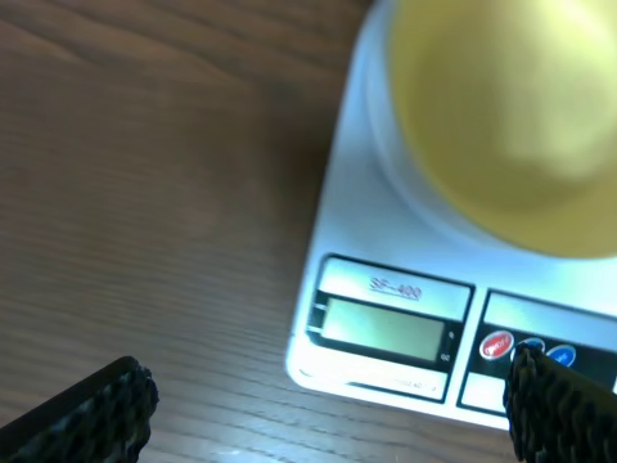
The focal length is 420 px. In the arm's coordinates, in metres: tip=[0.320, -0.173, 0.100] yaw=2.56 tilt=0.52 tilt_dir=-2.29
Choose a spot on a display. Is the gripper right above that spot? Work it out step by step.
Display: at (365, 326)
Where the gripper would land: (312, 321)
Error right in the image ≈ 0.023 m
Error up in the image ≈ -0.002 m
Image right, in the arm's axes = (cos(yaw), sin(yaw)) = (cos(2.56), sin(2.56)) = (-0.836, 0.549)
Image up, in the arm's axes = (-sin(yaw), cos(yaw)) = (-0.549, -0.836)
Move = error right × image right + error up × image up = 0.023 × (-0.836, 0.549) + (-0.002) × (-0.549, -0.836) = (-0.018, 0.014) m
Goal = tip + move = (0.320, -0.173) + (-0.018, 0.014) = (0.302, -0.159) m
Length of the move = √((-0.018)² + 0.014²) = 0.023 m
Lined up (within 0.02 m)? 0.023 ≥ 0.02, so no
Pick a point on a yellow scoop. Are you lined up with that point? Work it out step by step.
Yellow scoop: at (564, 97)
Where the gripper would land: (312, 321)
Error right in the image ≈ 0.099 m
Error up in the image ≈ 0.093 m
Image right, in the arm's axes = (cos(yaw), sin(yaw)) = (cos(2.56), sin(2.56)) = (-0.836, 0.549)
Image up, in the arm's axes = (-sin(yaw), cos(yaw)) = (-0.549, -0.836)
Move = error right × image right + error up × image up = 0.099 × (-0.836, 0.549) + 0.093 × (-0.549, -0.836) = (-0.134, -0.023) m
Goal = tip + move = (0.320, -0.173) + (-0.134, -0.023) = (0.186, -0.196) m
Length of the move = √((-0.134)² + (-0.023)²) = 0.136 m
Lined up (within 0.02 m)? 0.136 ≥ 0.02, so no
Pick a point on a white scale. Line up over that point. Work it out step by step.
White scale: at (424, 297)
Where the gripper would land: (312, 321)
Error right in the image ≈ 0.048 m
Error up in the image ≈ 0.011 m
Image right, in the arm's axes = (cos(yaw), sin(yaw)) = (cos(2.56), sin(2.56)) = (-0.836, 0.549)
Image up, in the arm's axes = (-sin(yaw), cos(yaw)) = (-0.549, -0.836)
Move = error right × image right + error up × image up = 0.048 × (-0.836, 0.549) + 0.011 × (-0.549, -0.836) = (-0.046, 0.017) m
Goal = tip + move = (0.320, -0.173) + (-0.046, 0.017) = (0.274, -0.156) m
Length of the move = √((-0.046)² + 0.017²) = 0.049 m
Already lined up (within 0.02 m)? 0.049 ≥ 0.02, so no
